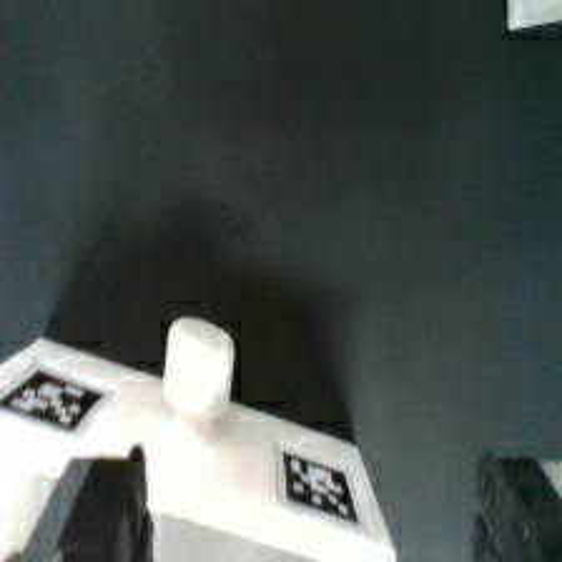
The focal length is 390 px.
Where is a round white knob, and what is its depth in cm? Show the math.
Pixel: (199, 355)
Edges: (167, 367), (231, 374)
Span in pixels = sqrt((231 - 167)^2 + (374 - 367)^2) = 64 px
Actual span ≈ 1.8 cm
Depth = focal length * actual span / span in pixels = 390 * 1.8 / 64 = 11.0 cm
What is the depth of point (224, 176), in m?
0.13
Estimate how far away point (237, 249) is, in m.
0.13
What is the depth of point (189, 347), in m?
0.11
